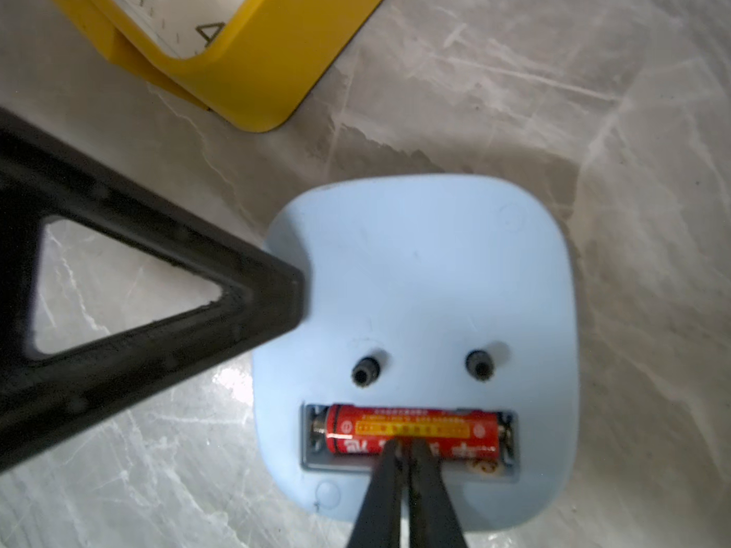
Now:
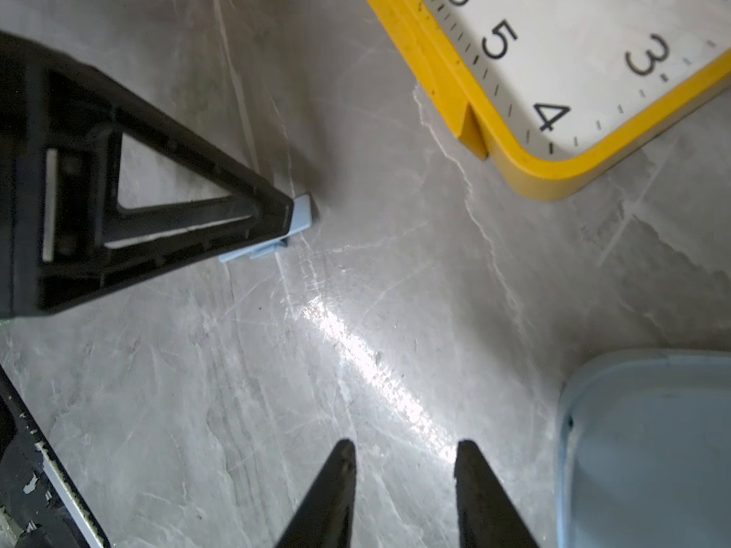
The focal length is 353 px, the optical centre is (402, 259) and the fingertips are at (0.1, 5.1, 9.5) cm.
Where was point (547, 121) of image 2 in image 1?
[209, 38]
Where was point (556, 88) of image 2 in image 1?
[212, 10]
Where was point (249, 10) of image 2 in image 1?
out of view
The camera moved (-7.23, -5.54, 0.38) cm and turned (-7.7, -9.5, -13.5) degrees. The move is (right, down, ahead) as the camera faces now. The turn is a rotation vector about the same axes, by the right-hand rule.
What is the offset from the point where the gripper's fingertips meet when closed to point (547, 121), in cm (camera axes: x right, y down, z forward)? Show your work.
Match in image 1: (209, 38)
Lens distortion: small
Corrected for the turn = (209, 38) rotated by (7.7, 9.5, 13.5) degrees = (326, -52)
Disparity in x = 326 − 547 = -221 px
Pixels from centre = 326 − 402 = -76 px
Depth = (focal length × move right − pixels from centre × move ahead) / disparity = (353 × (-7.23) − (-76) × 0.38) / (-221) = (-2552.19 − (-28.88)) / (-221) = -2523.31 / (-221) = 11.4 cm
Right of the camera ≈ 4.7 cm
Down from the camera ≈ -4.2 cm
From the fingertips = (right, down, depth) − fingertips = (4.7, -4.2, 11.4) − (0.1, 5.1, 9.5) = (4.6, -9.3, 1.9) cm
Would the fingertips close on that exact spot? no
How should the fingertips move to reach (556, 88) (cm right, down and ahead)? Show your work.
Match in image 1: (212, 10)
Lens distortion: small
Corrected for the turn = (212, 10) rotated by (7.7, 9.5, 13.5) degrees = (334, -84)
Disparity in x = 334 − 556 = -222 px
Pixels from centre = 334 − 402 = -68 px
Depth = (focal length × move right − pixels from centre × move ahead) / disparity = (353 × (-7.23) − (-68) × 0.38) / (-222) = (-2552.19 − (-25.84)) / (-222) = -2526.35 / (-222) = 11.4 cm
Right of the camera ≈ 5.0 cm
Down from the camera ≈ -5.1 cm
From the fingertips = (right, down, depth) − fingertips = (5.0, -5.1, 11.4) − (0.1, 5.1, 9.5) = (4.9, -10.2, 1.9) cm
Would the fingertips close on that exact spot? no
